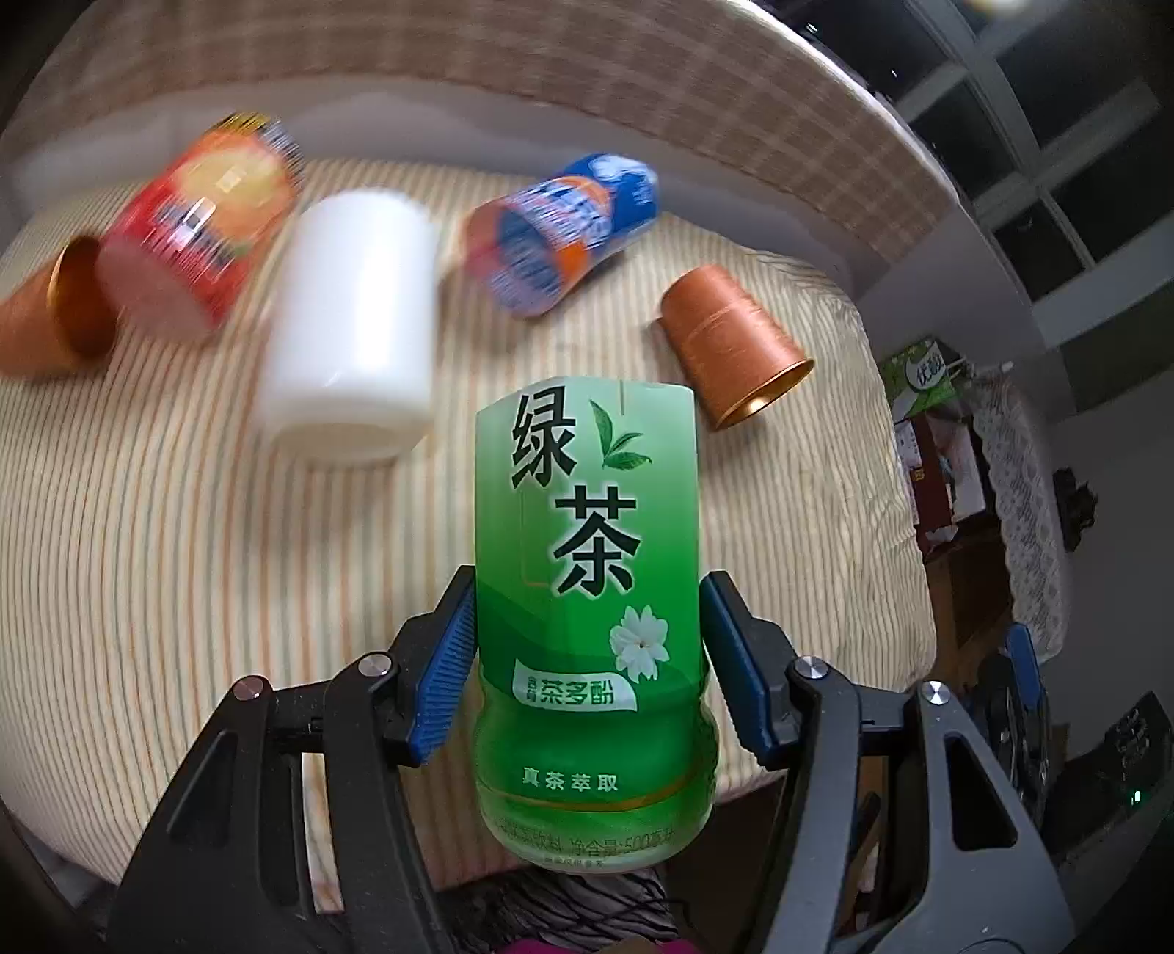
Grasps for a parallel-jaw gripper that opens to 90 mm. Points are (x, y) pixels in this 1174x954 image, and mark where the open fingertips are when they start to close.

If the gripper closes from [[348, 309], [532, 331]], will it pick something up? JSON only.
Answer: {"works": false, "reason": "finger_hits_object"}

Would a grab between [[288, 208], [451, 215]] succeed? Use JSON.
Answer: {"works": false, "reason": "misses"}

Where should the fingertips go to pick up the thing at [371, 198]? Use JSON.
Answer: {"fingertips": [[249, 331], [460, 333]]}

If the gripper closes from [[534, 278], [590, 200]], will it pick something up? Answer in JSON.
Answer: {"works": false, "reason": "too_narrow"}

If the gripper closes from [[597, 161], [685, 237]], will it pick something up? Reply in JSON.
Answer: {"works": false, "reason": "slips"}

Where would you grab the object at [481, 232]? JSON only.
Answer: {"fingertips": [[511, 190], [622, 283]]}

